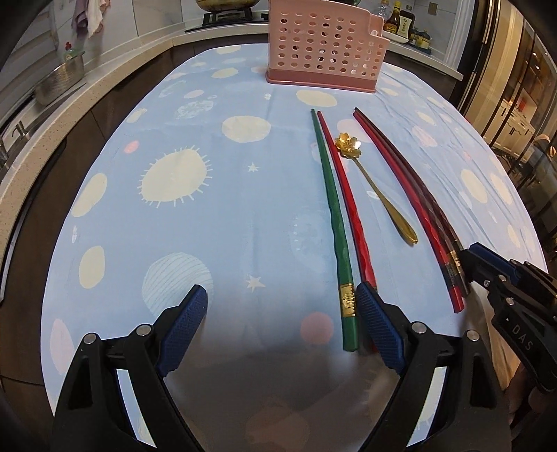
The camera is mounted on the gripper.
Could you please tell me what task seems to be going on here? Grippers seem to be picking up or arranging chopstick-like sticks on a table.
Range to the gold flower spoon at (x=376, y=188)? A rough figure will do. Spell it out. Sixteen centimetres
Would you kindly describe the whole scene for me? Several long, thin sticks and a small gold-coloured utensil lie on a pale blue surface with a pattern of light dots. Black gripper fingers reach in from the bottom and the right, and a pink perforated container stands at the far end. Kitchen-like counters and some bottles can be seen in the background.
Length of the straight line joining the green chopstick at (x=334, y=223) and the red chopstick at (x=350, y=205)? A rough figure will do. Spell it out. Two centimetres
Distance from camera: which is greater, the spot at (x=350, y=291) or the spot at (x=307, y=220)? The spot at (x=307, y=220)
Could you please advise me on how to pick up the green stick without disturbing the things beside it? Grip it gently near the middle and lift it straight up, so it doesn't drag the neighbouring sticks along.
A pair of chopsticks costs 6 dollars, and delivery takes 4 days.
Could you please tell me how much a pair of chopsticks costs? A pair of chopsticks costs 6 dollars.
